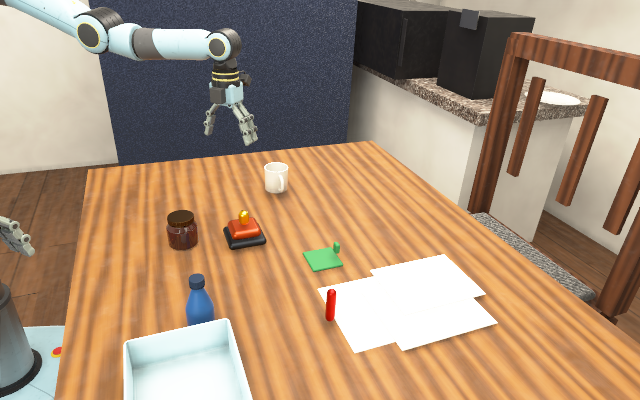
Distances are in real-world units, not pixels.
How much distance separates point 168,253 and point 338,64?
1859 mm

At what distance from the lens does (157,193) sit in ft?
4.975

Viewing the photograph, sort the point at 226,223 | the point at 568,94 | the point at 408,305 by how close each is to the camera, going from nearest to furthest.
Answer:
the point at 408,305, the point at 226,223, the point at 568,94

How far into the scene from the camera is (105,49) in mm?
1056

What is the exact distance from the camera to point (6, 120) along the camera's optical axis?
3.046 meters

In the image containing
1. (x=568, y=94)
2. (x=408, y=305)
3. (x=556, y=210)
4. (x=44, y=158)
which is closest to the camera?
(x=408, y=305)

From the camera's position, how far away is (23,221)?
2664 millimetres

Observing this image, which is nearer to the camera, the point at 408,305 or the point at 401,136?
the point at 408,305

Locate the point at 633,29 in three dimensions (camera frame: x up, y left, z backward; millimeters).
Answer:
(924, -1699, -2386)

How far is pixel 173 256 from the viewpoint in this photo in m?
1.207

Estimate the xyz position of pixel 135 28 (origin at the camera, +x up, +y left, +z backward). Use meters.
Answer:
(0.408, 0.438, -1.046)

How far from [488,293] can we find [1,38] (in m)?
3.261

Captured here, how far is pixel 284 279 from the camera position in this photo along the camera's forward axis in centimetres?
114.3

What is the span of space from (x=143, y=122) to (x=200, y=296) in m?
1.799

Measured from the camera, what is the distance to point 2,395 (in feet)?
4.389

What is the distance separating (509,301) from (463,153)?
4.107 ft

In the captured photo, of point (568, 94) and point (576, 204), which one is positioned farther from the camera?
point (576, 204)

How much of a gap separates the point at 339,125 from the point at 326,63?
1.375 feet

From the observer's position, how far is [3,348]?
1.301 m

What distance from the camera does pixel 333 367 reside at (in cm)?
90.3

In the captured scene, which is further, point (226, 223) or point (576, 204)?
point (576, 204)

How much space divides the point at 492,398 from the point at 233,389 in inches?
19.72

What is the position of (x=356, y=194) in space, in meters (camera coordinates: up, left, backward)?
(0.020, -0.131, -1.579)
